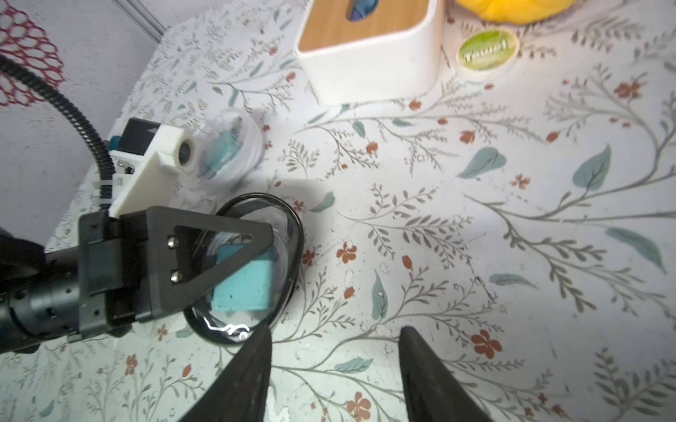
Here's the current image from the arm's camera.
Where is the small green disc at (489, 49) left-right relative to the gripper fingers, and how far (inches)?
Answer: right: 5.0 in
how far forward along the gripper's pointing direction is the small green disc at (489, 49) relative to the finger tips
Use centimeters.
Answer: approx. 17.0 cm
